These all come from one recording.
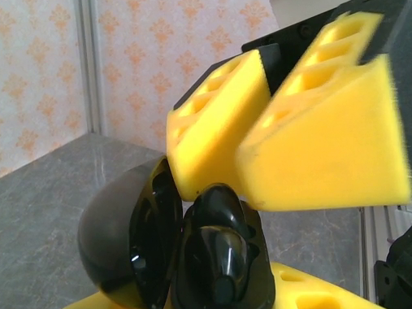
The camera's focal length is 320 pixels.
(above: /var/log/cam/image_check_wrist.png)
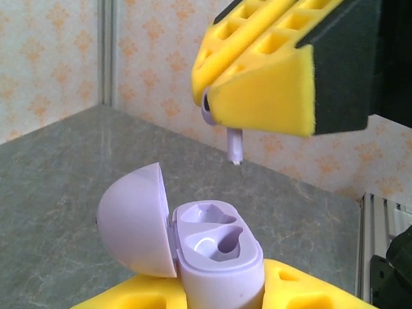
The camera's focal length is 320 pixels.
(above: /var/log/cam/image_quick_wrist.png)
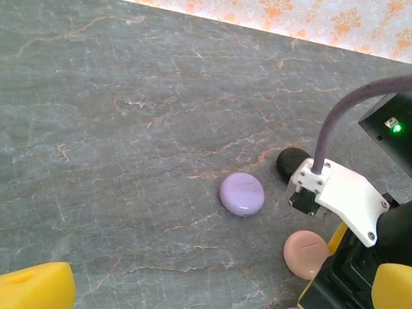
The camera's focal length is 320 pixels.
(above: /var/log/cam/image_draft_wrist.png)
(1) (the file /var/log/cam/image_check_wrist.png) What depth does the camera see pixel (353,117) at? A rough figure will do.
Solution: It's 0.06 m away.
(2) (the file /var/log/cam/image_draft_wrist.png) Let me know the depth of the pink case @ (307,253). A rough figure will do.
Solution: That's 0.32 m.
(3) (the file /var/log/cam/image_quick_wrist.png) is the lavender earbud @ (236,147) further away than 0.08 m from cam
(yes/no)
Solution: yes
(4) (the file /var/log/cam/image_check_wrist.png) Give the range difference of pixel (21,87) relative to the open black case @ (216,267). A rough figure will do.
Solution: 0.64 m behind.
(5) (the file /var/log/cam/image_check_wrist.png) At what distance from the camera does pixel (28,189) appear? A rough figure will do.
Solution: Depth: 0.64 m.
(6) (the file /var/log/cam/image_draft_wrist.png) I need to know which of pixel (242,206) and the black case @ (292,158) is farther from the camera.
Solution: The more distant is the black case @ (292,158).
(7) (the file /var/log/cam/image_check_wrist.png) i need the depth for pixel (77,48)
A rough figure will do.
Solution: Estimated at 0.80 m.
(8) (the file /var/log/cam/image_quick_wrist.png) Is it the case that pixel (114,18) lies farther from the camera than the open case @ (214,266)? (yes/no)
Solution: yes
